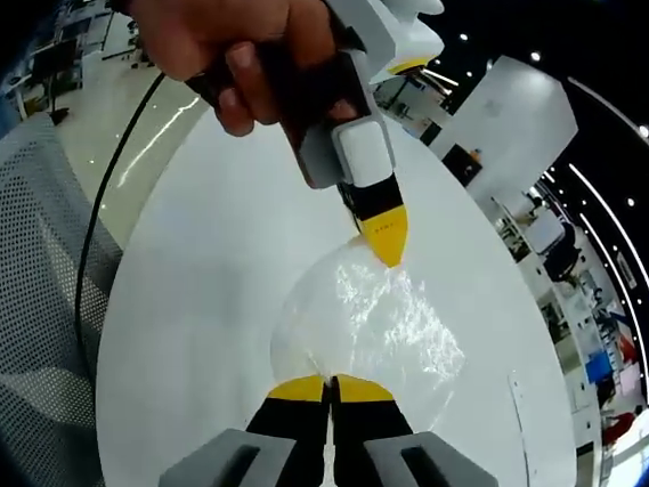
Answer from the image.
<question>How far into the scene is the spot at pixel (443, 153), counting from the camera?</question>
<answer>Around 85.5 inches.</answer>
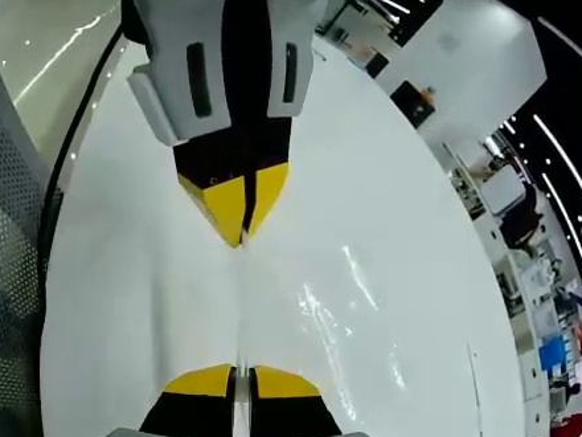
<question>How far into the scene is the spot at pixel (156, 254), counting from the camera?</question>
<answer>Around 7.0 inches.</answer>
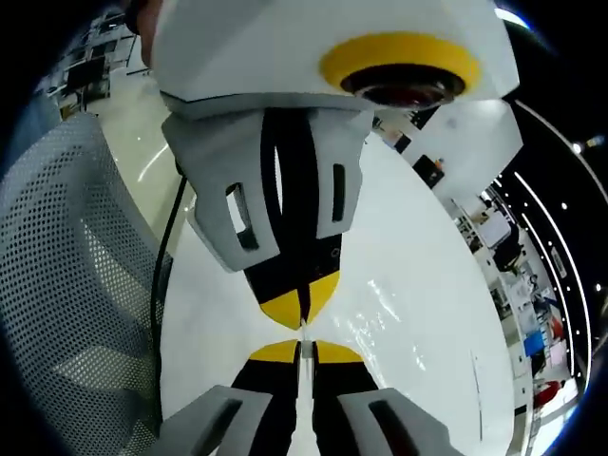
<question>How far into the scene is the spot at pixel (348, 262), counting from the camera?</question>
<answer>Around 11.4 inches.</answer>
